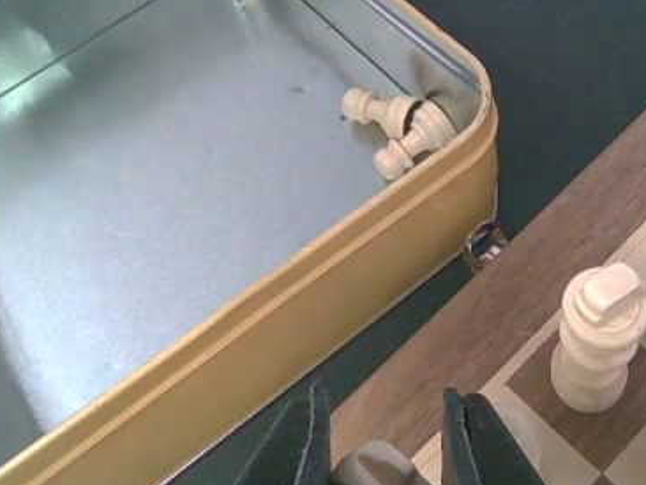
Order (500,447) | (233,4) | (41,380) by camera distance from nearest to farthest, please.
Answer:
1. (500,447)
2. (41,380)
3. (233,4)

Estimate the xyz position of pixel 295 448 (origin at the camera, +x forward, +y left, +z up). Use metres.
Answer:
(0.077, 0.003, -0.022)

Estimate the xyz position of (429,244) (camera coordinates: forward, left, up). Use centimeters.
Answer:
(19.6, -3.1, 0.0)

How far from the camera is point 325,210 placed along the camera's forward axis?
235 millimetres

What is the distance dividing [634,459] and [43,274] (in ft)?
0.65

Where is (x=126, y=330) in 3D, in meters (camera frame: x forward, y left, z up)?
(0.231, 0.064, -0.028)

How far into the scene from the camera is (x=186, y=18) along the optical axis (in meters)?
0.29

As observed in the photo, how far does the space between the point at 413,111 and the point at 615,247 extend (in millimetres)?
80

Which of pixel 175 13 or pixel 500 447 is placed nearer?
pixel 500 447

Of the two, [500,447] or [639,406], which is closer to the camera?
[500,447]

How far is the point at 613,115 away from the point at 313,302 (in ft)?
0.41

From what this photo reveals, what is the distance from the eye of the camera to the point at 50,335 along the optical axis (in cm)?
23.6

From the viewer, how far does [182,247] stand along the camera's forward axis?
0.790ft

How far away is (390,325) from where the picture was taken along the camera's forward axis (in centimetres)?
21.2

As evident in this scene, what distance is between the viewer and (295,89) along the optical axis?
0.26m

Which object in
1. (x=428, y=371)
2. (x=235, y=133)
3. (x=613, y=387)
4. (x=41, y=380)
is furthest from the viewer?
(x=235, y=133)

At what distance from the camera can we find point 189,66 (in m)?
0.28

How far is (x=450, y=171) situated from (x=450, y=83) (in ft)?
0.13

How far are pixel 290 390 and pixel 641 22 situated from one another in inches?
7.17

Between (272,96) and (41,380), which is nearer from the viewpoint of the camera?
(41,380)

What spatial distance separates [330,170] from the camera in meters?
0.24

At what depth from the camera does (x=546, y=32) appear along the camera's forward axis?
252 millimetres

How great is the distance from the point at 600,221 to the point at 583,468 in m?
0.07
